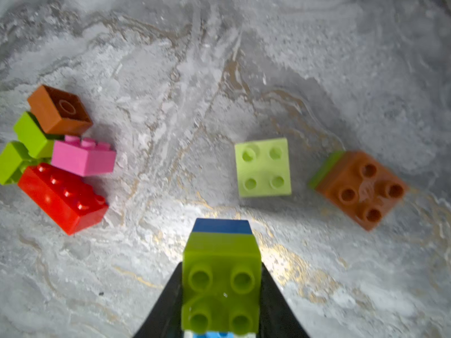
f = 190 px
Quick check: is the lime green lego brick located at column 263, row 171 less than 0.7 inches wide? No
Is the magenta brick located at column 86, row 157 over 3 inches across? No
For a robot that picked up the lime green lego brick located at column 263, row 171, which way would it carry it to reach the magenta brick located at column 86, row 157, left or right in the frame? Left
